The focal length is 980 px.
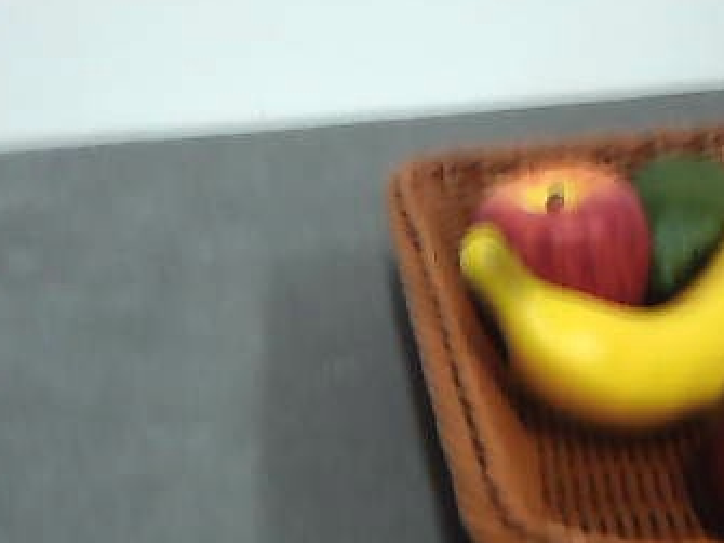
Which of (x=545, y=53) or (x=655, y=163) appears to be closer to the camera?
(x=655, y=163)

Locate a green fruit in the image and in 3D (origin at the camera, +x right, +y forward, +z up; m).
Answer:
(688, 217), at (0.128, 0.387, 0.021)

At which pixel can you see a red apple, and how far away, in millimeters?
(565, 230), 346 millimeters

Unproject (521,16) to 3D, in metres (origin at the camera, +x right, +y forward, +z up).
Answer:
(0.111, 0.700, 0.175)

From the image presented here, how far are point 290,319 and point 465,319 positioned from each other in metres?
0.132

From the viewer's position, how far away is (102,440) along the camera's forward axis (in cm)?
36.9

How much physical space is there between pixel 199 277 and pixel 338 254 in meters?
0.071

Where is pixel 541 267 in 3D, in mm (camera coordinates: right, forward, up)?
(63, 343, 1)

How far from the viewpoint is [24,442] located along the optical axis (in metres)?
0.371

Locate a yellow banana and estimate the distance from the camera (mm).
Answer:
(679, 316), 323 mm

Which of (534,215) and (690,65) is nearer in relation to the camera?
(534,215)

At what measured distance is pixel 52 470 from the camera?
1.161ft

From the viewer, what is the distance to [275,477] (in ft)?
1.120

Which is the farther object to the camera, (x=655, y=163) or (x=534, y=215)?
(x=655, y=163)

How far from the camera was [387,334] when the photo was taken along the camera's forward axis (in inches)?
16.88

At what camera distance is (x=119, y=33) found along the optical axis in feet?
2.243

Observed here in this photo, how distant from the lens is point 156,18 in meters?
0.682

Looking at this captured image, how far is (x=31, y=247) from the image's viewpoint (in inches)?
21.39

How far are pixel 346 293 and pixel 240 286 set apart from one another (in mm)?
53

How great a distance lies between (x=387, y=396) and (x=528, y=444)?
0.074m
